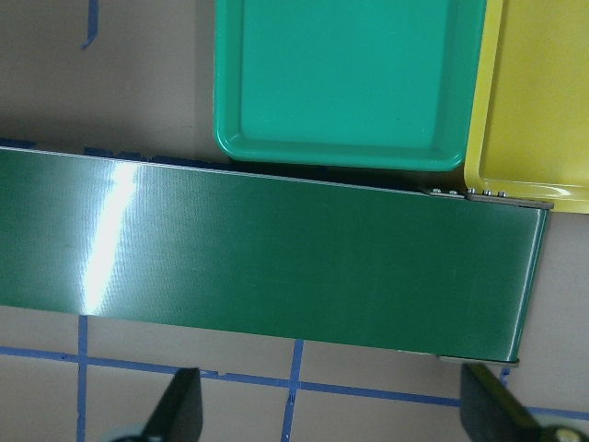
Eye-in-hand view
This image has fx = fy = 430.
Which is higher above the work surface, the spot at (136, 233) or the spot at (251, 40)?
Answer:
It's the spot at (136, 233).
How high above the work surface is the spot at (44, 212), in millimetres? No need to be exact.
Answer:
Its height is 70 mm.
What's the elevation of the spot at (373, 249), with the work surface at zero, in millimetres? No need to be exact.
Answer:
Its height is 69 mm.
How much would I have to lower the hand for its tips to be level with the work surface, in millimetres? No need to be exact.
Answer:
The tips are 302 mm up.
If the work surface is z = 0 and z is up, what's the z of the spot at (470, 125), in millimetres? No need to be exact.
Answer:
It's 25 mm up.
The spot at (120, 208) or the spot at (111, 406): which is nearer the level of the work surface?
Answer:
It's the spot at (111, 406).
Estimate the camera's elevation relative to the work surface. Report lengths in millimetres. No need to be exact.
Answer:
The camera is at 448 mm.
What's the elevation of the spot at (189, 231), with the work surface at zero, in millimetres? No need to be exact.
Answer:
Its height is 68 mm.
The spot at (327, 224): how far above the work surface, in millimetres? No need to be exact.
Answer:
Its height is 70 mm.
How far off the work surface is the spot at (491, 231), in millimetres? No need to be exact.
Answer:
Its height is 69 mm.
